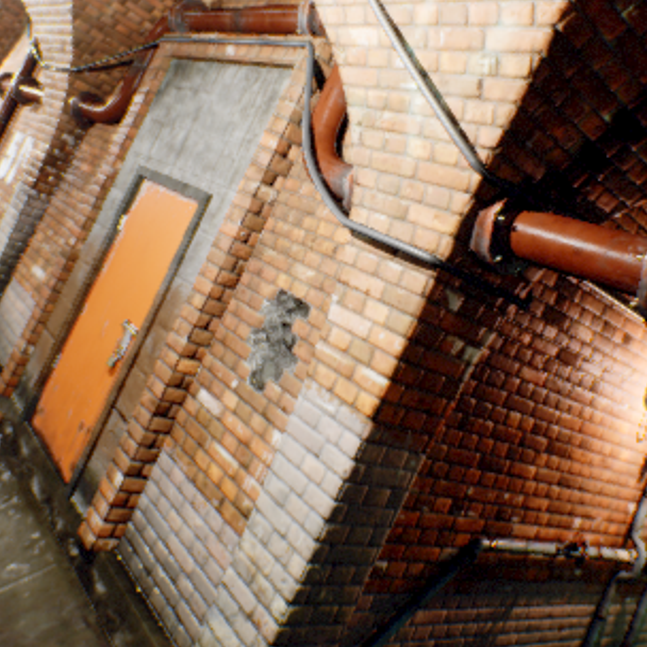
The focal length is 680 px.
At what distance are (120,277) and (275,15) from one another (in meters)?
2.28

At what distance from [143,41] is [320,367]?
4676 mm

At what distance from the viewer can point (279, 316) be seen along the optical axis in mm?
3886

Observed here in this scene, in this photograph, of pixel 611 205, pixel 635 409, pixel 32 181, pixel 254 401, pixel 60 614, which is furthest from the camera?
pixel 32 181

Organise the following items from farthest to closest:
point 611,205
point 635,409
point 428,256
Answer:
point 635,409
point 611,205
point 428,256

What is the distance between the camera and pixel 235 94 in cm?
478

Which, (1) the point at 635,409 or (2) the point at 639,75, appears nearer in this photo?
(2) the point at 639,75

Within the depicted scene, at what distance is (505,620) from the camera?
468 cm

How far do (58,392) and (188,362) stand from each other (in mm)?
1723

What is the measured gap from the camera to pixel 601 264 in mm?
2377

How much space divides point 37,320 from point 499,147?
181 inches

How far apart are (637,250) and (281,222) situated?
2.28 meters

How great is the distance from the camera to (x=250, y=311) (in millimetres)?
4093

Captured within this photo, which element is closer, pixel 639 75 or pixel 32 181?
pixel 639 75

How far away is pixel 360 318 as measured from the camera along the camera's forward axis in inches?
122

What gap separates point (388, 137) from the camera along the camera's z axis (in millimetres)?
2999

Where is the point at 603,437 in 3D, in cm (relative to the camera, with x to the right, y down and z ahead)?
(193, 74, 477)

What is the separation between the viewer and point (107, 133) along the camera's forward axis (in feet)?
21.3

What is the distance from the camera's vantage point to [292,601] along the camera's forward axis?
3.06 meters

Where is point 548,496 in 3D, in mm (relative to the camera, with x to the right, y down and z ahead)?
(1454, 1074, 4539)

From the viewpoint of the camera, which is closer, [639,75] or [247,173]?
[639,75]

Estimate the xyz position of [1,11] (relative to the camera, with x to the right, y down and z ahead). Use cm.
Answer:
(-477, -465, 970)

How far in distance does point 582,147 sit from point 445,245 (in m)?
0.70
